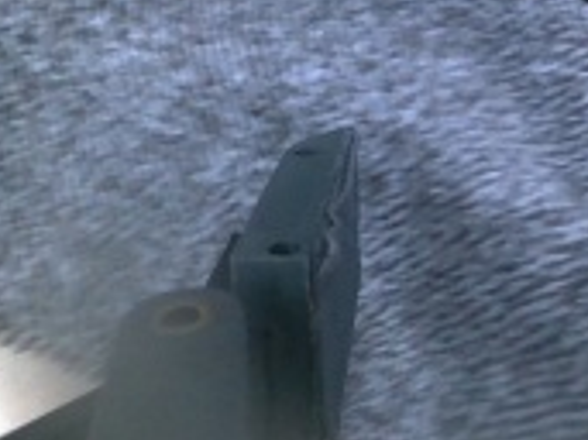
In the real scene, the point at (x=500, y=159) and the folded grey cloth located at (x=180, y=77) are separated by 5.7 cm, point to point.
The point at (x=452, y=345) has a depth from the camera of 10.8 cm.
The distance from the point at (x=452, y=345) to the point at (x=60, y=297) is 6.3 cm.
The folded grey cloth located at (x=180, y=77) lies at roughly 13.4 cm from the camera.
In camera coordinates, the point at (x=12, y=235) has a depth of 13.2 cm.
